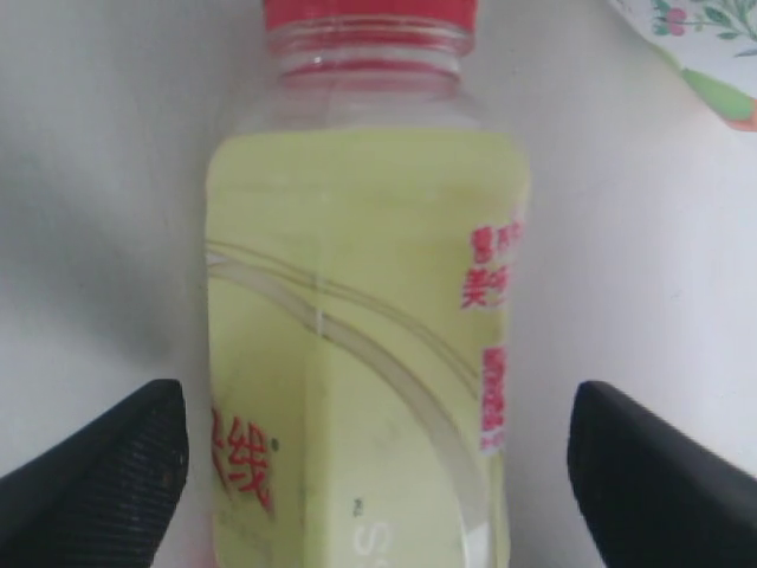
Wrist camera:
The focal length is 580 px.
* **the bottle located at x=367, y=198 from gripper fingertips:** 5.2 cm.
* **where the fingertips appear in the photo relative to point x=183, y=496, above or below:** Above.
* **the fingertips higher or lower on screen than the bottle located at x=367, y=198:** Lower.
